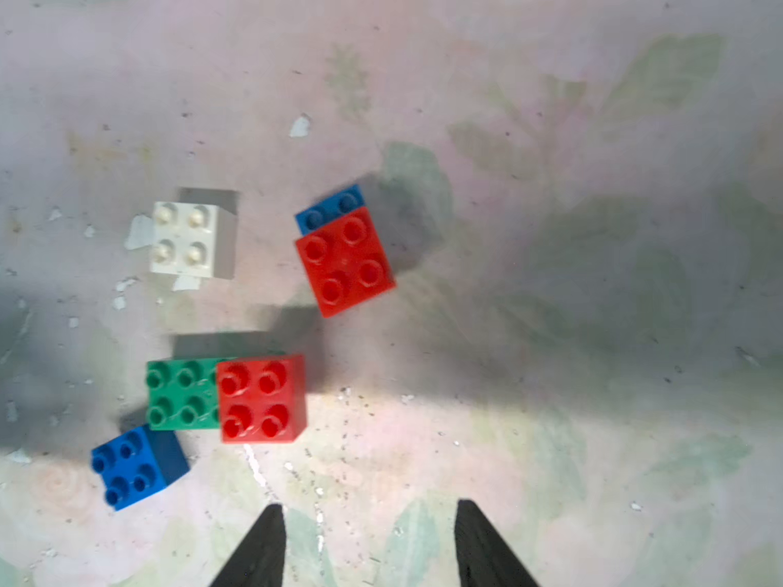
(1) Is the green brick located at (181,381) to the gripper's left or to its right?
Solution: Left.
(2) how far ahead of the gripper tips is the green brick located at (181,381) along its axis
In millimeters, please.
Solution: 70 millimeters.
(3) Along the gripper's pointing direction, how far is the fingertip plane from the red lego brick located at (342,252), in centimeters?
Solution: 6.8 centimeters.
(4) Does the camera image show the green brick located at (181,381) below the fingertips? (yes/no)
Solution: No.
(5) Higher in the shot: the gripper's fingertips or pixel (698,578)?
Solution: The gripper's fingertips.
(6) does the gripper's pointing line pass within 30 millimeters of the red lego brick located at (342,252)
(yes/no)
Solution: No.
